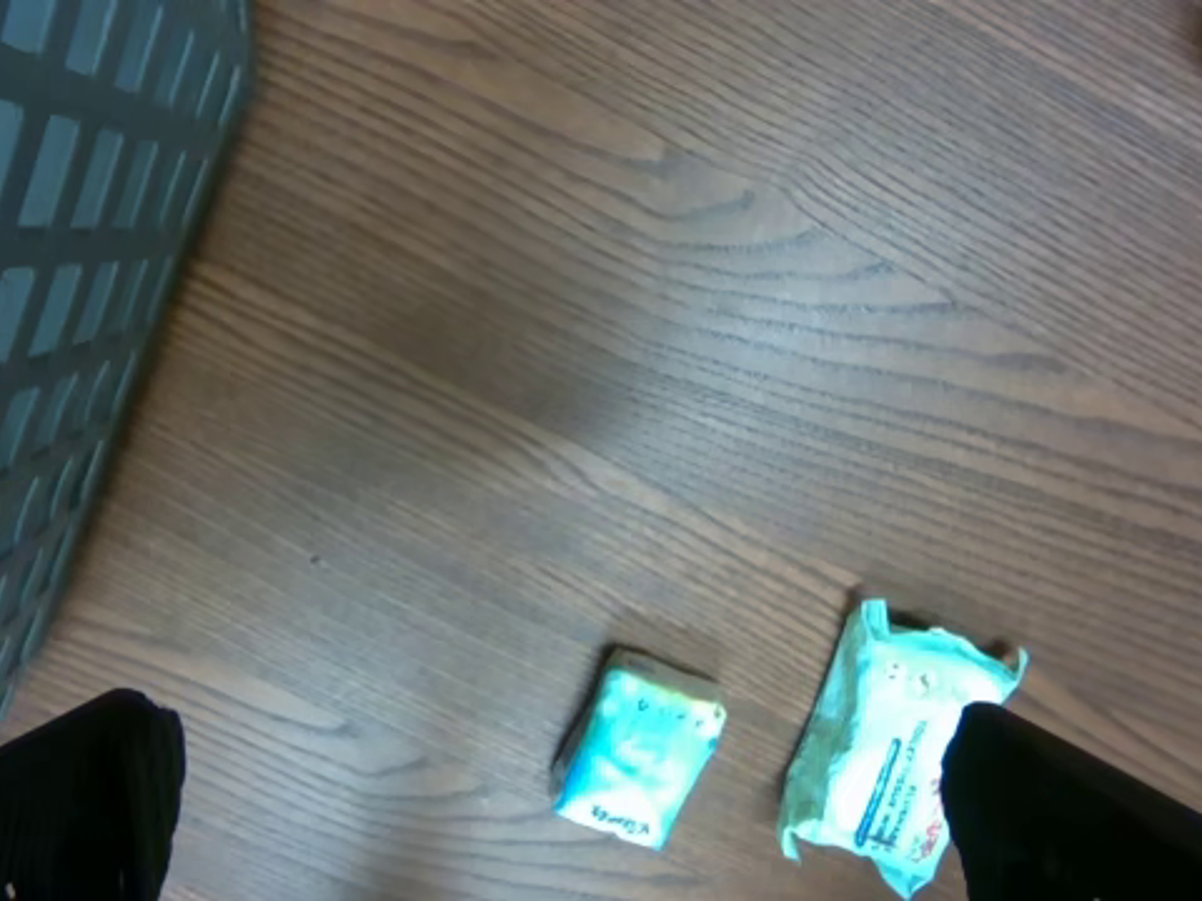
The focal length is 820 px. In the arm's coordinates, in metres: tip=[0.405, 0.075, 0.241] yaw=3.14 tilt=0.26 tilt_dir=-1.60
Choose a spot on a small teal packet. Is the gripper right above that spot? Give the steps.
Small teal packet: at (642, 742)
Spot straight below the gripper: (548, 417)
Offset right in the picture ~ 0.040 m
Offset up in the picture ~ -0.132 m
Picture right, in the arm's axes = (cos(yaw), sin(yaw)) = (cos(3.14), sin(3.14)) = (-1.000, 0.002)
Picture up, in the arm's axes = (-sin(yaw), cos(yaw)) = (-0.002, -1.000)
Move = offset right * picture right + offset up * picture up = 0.040 * (-1.000, 0.002) + (-0.132) * (-0.002, -1.000) = (-0.040, 0.132) m
New position = tip + move = (0.405, 0.075) + (-0.040, 0.132) = (0.365, 0.207) m
Distance to move = sqrt((-0.040)**2 + 0.132**2) = 0.138 m
Lined up (within 0.02 m)? 0.138 >= 0.02, so no
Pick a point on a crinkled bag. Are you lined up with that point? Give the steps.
Crinkled bag: at (910, 674)
Spot straight below the gripper: (548, 417)
Offset right in the picture ~ 0.151 m
Offset up in the picture ~ -0.103 m
Picture right, in the arm's axes = (cos(yaw), sin(yaw)) = (cos(3.14), sin(3.14)) = (-1.000, 0.002)
Picture up, in the arm's axes = (-sin(yaw), cos(yaw)) = (-0.002, -1.000)
Move = offset right * picture right + offset up * picture up = 0.151 * (-1.000, 0.002) + (-0.103) * (-0.002, -1.000) = (-0.151, 0.103) m
New position = tip + move = (0.405, 0.075) + (-0.151, 0.103) = (0.254, 0.178) m
Distance to move = sqrt((-0.151)**2 + 0.103**2) = 0.183 m
Lined up (within 0.02 m)? 0.183 >= 0.02, so no
